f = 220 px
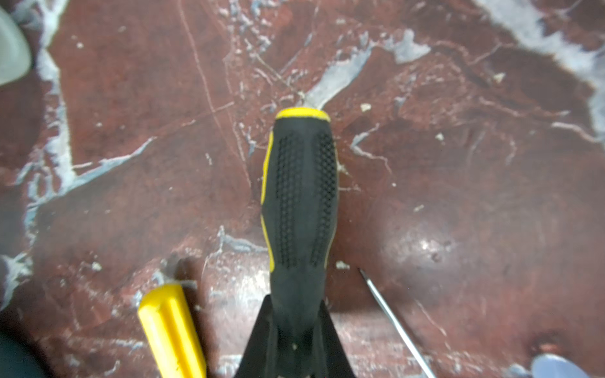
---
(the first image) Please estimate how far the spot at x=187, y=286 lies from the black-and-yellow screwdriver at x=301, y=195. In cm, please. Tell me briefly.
~8 centimetres
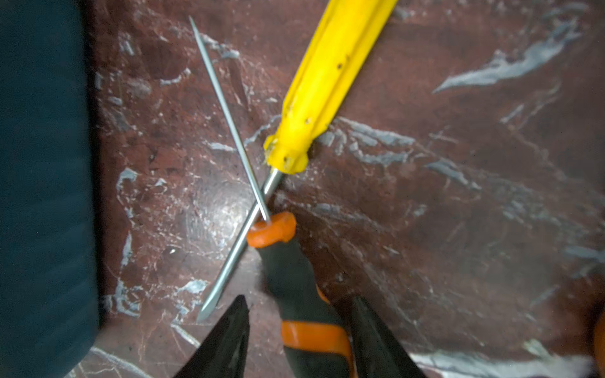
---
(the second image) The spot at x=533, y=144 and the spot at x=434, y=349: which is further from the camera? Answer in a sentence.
I think the spot at x=434, y=349.
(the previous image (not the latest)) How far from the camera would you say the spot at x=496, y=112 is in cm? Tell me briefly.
7 centimetres or so.
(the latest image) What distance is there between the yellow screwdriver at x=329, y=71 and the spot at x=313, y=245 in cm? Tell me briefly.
roughly 6 centimetres
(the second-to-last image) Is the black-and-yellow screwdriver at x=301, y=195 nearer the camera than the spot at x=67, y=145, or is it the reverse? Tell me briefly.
Looks like the black-and-yellow screwdriver at x=301, y=195.
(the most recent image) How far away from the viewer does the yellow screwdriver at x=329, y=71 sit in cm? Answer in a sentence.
Its depth is about 7 centimetres.
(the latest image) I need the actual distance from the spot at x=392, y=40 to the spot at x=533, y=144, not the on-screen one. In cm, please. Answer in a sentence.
That's roughly 6 centimetres.
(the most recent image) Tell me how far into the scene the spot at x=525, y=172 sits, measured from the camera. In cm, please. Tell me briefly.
Estimated at 7 centimetres.
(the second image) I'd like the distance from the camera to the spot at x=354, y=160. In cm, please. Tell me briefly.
Maybe 8 centimetres.
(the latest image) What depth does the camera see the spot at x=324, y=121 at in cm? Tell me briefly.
Around 7 centimetres.
